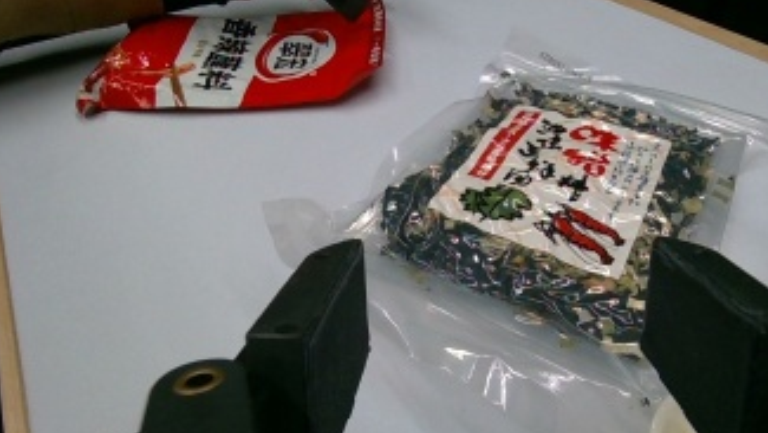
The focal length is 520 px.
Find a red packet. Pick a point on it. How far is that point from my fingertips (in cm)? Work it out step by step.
Where the fingertips would meet: pixel (503, 269), depth ≈ 11.2 cm
Red packet: pixel (284, 60), depth ≈ 40.3 cm
Ahead = object depth - fingertip depth = 40.3 - 11.2 = 29.1 cm
Right of the fingertips ≈ -14.9 cm
Down from the fingertips ≈ -14.7 cm
Straight-line distance = √(ahead² + right² + down²) = √(29.1² + (-14.9)² + (-14.7)²) = 35.8 cm
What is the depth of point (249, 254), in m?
0.262
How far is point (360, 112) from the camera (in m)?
0.356
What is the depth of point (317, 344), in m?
0.069
